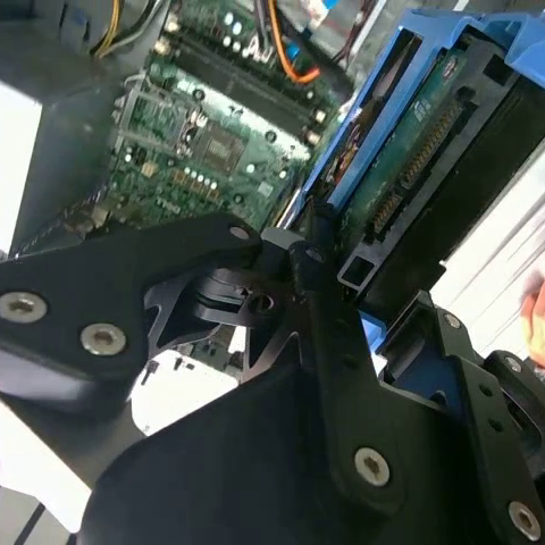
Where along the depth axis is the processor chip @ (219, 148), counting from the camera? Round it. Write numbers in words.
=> Forty-four centimetres.
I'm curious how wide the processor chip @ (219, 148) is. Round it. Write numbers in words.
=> Four centimetres.
